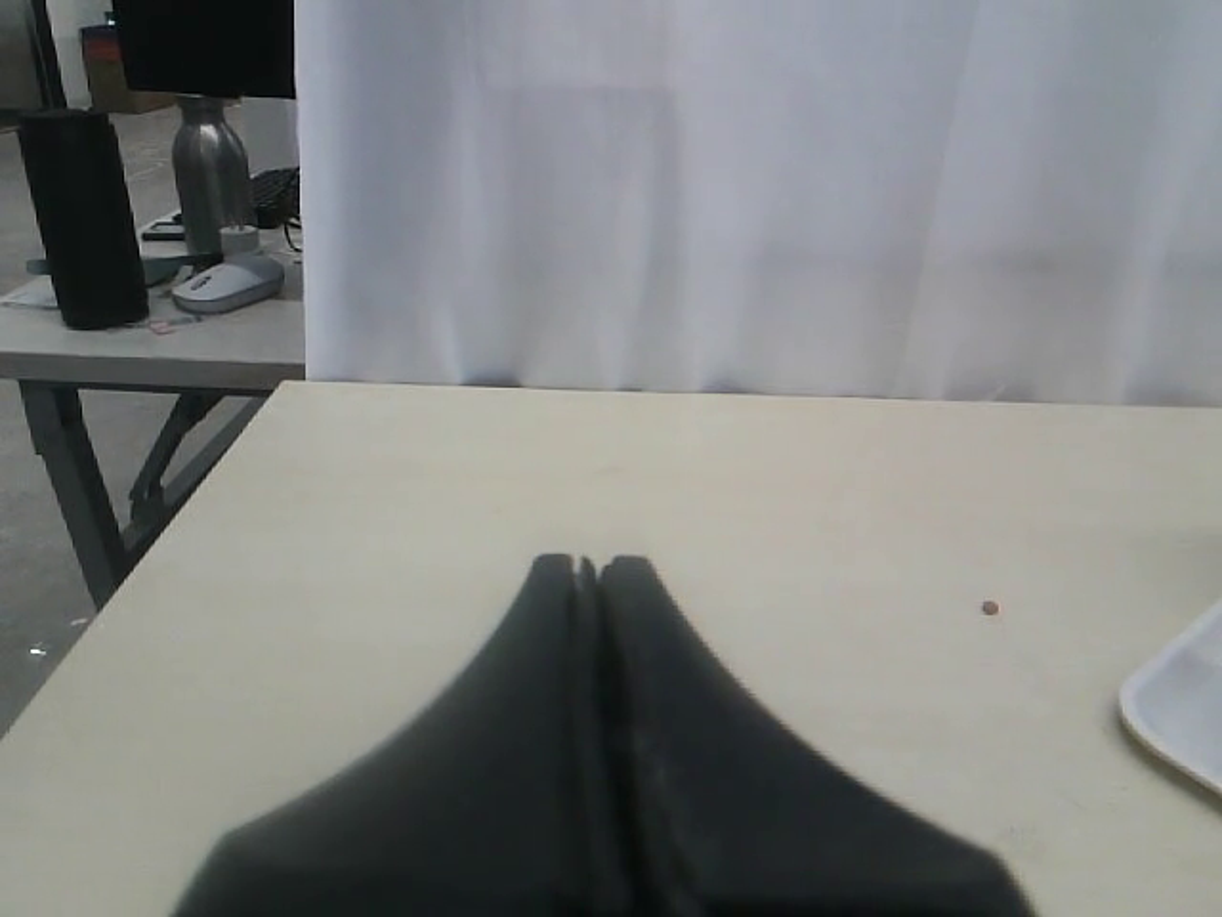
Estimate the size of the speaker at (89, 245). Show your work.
True size ~ 19.0 cm
Endpoints: (62, 110), (106, 327)
Apparent size = sqrt((106 - 62)**2 + (327 - 110)**2) = 221 px
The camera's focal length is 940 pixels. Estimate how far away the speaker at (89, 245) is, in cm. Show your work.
Distance from the camera = focal length * true size / apparent size = 940 * 19.0 / 221 = 80.8 cm
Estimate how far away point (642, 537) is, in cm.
53.4
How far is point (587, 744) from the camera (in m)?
0.07
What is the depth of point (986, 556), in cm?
52.5
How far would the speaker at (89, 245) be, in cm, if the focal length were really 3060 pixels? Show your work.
Distance from the camera = focal length * true size / apparent size = 3060 * 19.0 / 221 = 263.1 cm
